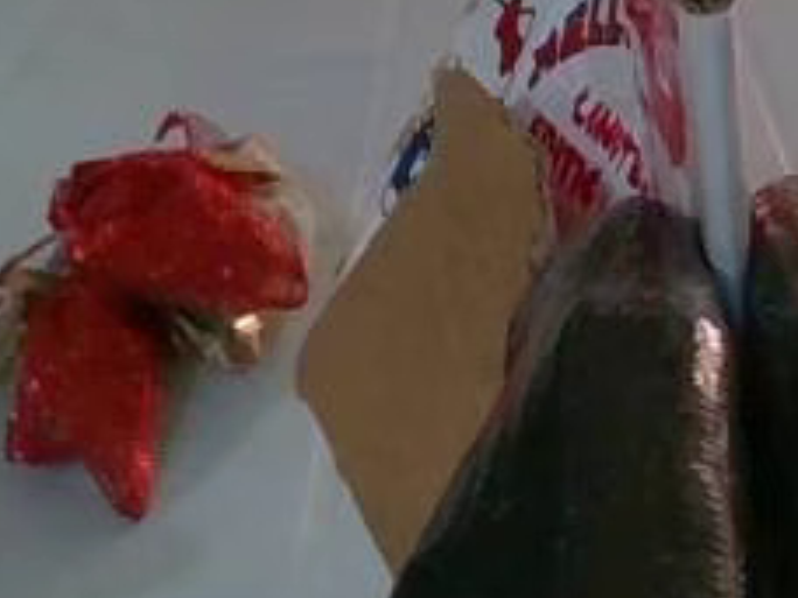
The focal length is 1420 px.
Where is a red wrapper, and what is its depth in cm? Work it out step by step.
Position in the image: (92, 351)
Edges: (19, 383), (161, 404)
Size in pixels = sqrt((161 - 19)**2 + (404 - 383)**2) = 144 px
Physical size ~ 2.5 cm
Distance from the camera = focal length * physical size / size in pixels = 1420 * 2.5 / 144 = 24.7 cm
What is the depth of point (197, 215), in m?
0.278
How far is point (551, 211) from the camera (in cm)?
14.0
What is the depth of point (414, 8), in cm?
48.1
